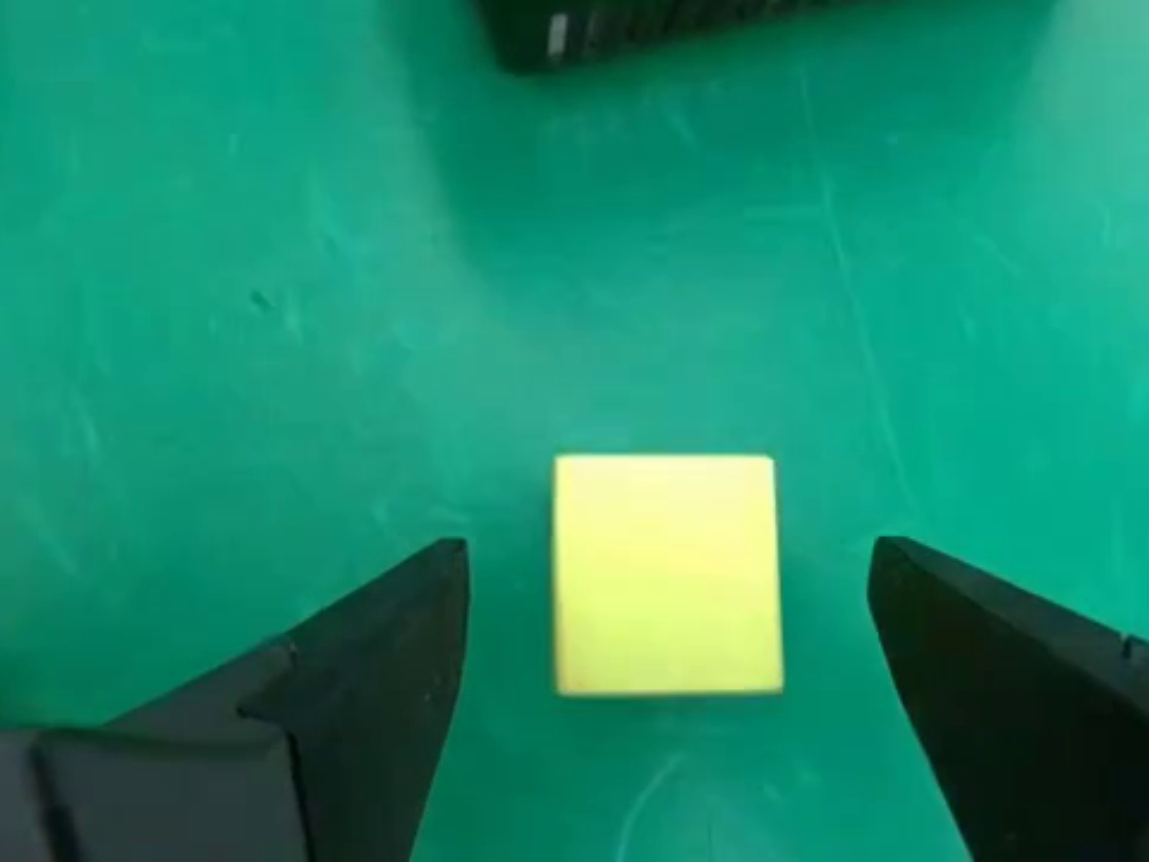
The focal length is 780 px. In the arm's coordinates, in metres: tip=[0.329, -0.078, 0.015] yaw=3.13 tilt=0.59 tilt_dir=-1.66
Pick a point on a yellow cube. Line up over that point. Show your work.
Yellow cube: at (666, 573)
Going straight down, the gripper lands at: (671, 569)
Offset right in the image ~ -0.001 m
Offset up in the image ~ 0.000 m
Image right, in the arm's axes = (cos(yaw), sin(yaw)) = (cos(3.13), sin(3.13)) = (-1.000, 0.012)
Image up, in the arm's axes = (-sin(yaw), cos(yaw)) = (-0.012, -1.000)
Move = offset right * image right + offset up * image up = -0.001 * (-1.000, 0.012) + 0.000 * (-0.012, -1.000) = (0.001, 0.000) m
Goal = tip + move = (0.329, -0.078) + (0.001, 0.000) = (0.330, -0.078) m
Length of the move = sqrt(0.001**2 + 0.000**2) = 0.001 m
Lined up before moving (within 0.02 m)? 0.001 < 0.02, so yes
